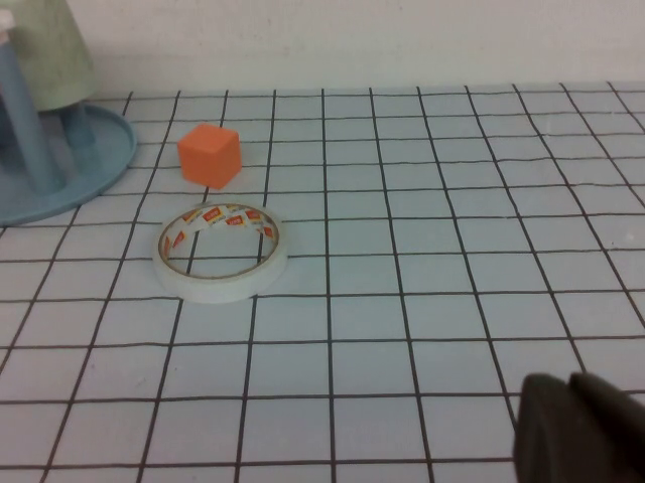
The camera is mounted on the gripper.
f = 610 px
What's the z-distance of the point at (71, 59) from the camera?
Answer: The point at (71, 59) appears at a camera distance of 19.0 inches.
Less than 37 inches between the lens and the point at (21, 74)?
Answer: Yes
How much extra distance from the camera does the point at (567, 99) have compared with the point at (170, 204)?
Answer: Seen from the camera, the point at (567, 99) lies further off than the point at (170, 204) by about 5.2 inches.
